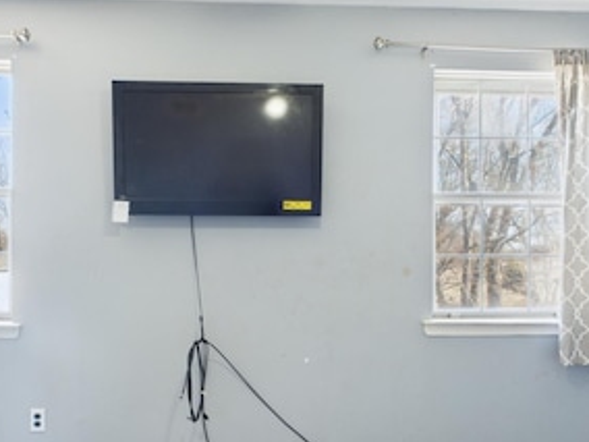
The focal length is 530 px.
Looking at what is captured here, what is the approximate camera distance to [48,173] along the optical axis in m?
2.67

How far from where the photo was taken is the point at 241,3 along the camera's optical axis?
2756mm

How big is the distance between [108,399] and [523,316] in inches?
88.6

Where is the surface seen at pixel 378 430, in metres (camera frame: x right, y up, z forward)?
(0.43, -1.10, 2.84)

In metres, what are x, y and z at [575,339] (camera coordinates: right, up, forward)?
(1.44, -0.61, 2.84)

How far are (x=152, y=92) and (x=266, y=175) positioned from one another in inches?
27.6

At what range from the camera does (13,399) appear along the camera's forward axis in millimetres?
2658

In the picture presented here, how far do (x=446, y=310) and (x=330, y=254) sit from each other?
2.34ft

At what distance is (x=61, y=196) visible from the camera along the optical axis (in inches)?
106

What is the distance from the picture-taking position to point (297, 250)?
281 centimetres

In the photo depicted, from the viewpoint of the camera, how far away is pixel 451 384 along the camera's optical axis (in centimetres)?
289

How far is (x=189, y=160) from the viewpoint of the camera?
2.64 m

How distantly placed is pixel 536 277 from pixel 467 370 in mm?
660

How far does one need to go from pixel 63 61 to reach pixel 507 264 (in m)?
2.62

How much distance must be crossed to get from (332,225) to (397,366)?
0.82 meters

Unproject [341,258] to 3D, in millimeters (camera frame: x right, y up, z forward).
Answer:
(235, -193, 2832)

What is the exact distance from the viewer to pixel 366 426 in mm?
2837

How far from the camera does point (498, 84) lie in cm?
299
